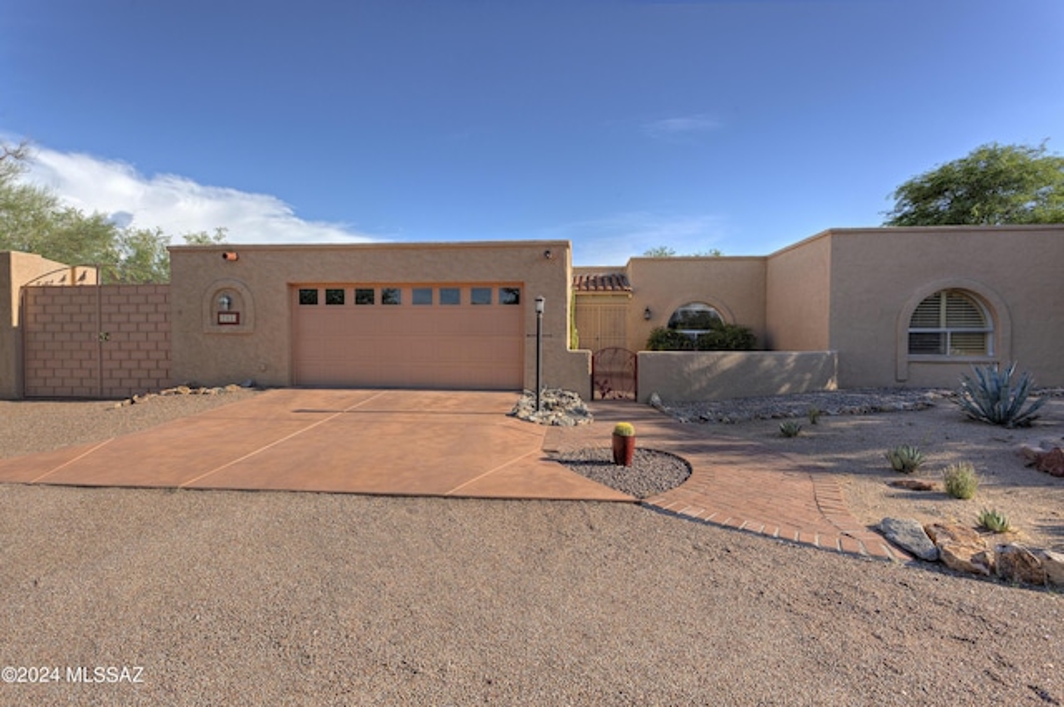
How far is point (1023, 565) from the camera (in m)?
3.359
